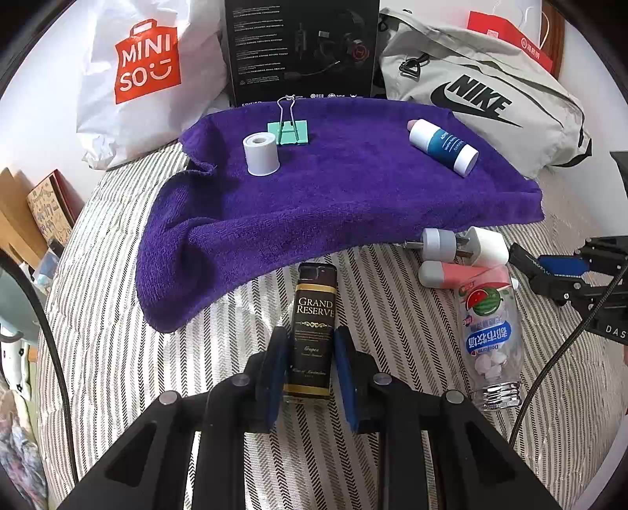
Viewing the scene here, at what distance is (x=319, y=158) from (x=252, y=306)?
0.507 feet

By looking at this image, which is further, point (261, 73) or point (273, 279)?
point (261, 73)

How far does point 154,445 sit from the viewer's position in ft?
0.14

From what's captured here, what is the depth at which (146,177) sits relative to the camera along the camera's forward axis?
22.1 centimetres

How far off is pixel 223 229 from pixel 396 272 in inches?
4.25

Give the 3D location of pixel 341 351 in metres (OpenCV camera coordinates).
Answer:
(0.013, 0.034, 0.098)

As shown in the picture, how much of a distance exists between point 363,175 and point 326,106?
0.13 metres

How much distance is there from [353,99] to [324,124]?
5.5 cm

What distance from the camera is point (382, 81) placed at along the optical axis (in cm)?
29.8

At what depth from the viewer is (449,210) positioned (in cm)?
14.0

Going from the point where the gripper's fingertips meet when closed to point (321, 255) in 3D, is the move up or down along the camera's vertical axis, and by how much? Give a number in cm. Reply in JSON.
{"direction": "up", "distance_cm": 4.5}

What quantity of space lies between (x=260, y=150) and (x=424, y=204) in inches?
5.30

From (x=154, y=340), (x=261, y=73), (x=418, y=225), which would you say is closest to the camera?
(x=154, y=340)

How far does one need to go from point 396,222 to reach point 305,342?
0.09 meters

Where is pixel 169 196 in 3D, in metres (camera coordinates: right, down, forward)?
(-0.091, -0.049, 0.131)

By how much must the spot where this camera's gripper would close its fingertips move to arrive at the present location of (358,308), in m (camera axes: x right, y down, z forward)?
(0.028, -0.014, 0.006)

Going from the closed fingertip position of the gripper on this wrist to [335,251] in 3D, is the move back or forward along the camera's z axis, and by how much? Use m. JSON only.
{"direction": "forward", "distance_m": 0.021}

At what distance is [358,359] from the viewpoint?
0.09 m

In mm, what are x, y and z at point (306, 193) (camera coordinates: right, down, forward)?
(-3, -61, 182)

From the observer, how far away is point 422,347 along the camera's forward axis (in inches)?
4.80

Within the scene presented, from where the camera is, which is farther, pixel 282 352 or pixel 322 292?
pixel 322 292

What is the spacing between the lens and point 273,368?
8.6cm

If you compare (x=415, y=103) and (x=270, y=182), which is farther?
(x=415, y=103)

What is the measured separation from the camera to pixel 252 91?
268 millimetres

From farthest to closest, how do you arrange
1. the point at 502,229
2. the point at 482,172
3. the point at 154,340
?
the point at 482,172, the point at 502,229, the point at 154,340

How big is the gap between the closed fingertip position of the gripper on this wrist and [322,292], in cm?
2.5

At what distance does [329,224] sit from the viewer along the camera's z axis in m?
0.13
